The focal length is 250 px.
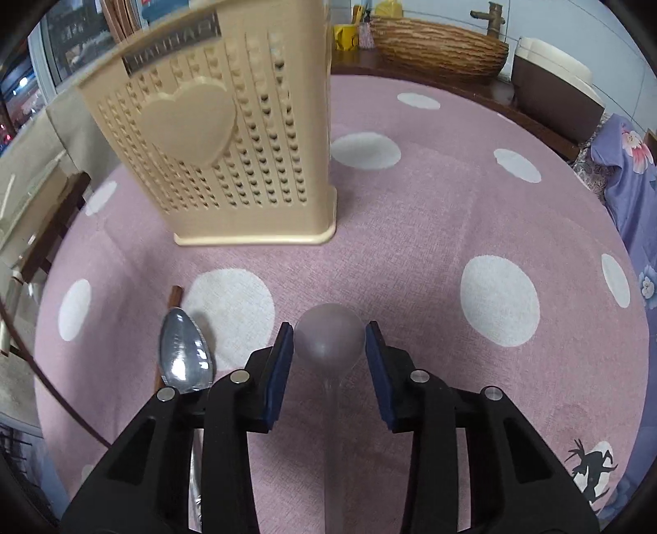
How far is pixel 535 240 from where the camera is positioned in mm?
164

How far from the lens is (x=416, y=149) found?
235 millimetres

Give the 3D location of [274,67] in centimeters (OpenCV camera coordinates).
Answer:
(-2.1, -7.7, 7.5)

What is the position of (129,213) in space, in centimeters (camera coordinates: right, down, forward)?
(-22.7, -5.8, 21.6)

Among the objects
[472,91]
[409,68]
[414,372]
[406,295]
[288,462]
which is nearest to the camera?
[414,372]

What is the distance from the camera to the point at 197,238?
17.7cm

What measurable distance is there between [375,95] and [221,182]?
1.086 ft

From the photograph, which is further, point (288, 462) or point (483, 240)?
point (483, 240)

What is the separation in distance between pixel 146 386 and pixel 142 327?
0.044 meters

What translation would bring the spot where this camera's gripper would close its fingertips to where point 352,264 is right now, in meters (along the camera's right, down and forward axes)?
(0.014, -0.037, 0.033)

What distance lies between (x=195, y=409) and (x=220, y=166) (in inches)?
4.54

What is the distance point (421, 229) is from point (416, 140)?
137 millimetres

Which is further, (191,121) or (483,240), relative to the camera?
(483,240)

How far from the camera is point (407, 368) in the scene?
84mm

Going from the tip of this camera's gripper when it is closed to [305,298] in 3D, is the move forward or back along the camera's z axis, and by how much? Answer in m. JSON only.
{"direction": "forward", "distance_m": 0.022}

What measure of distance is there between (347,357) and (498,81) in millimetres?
866

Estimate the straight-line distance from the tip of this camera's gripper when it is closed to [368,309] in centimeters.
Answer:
2.9

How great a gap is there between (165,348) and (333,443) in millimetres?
106

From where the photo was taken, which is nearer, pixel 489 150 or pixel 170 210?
pixel 170 210

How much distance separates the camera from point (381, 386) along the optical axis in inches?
3.22

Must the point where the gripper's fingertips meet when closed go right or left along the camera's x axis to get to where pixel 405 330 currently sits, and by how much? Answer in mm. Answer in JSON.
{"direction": "right", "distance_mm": 42}

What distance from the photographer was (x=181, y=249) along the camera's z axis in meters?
0.179

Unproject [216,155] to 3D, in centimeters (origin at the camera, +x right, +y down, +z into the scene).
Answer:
(-5.8, -5.6, 11.2)

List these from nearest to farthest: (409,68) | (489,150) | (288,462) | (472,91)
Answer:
(288,462) < (489,150) < (472,91) < (409,68)

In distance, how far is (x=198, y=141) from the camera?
103 millimetres

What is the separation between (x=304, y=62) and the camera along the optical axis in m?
0.073

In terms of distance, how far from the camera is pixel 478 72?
383 mm
